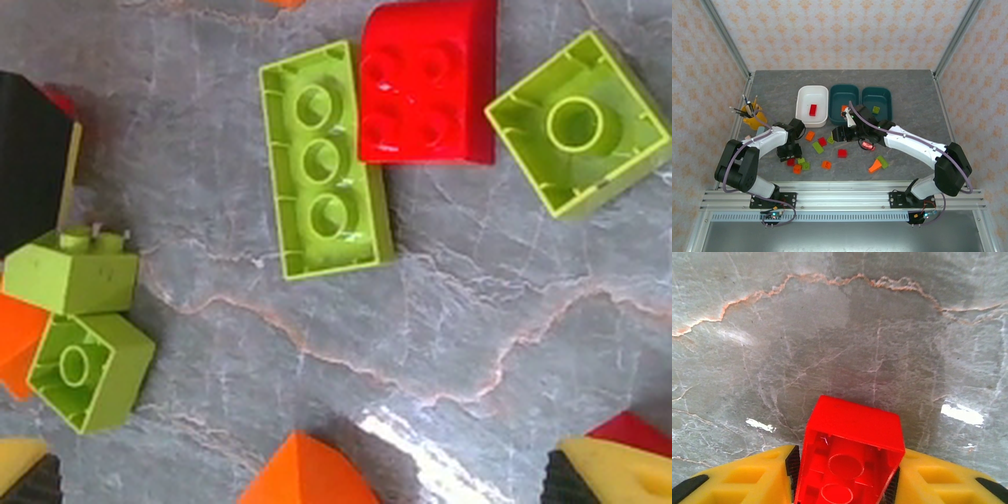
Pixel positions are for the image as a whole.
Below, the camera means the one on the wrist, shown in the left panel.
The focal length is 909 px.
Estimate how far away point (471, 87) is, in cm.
23.0
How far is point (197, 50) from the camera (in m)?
0.305
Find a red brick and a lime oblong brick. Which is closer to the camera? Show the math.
Red brick: at (429, 80), depth: about 23.1 cm
Lime oblong brick: at (322, 158), depth: about 26.4 cm
Compare the depths: 23.1 < 26.4
Closer: red brick
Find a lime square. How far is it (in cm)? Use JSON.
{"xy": [582, 124], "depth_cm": 21.2}
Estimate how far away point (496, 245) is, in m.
0.238
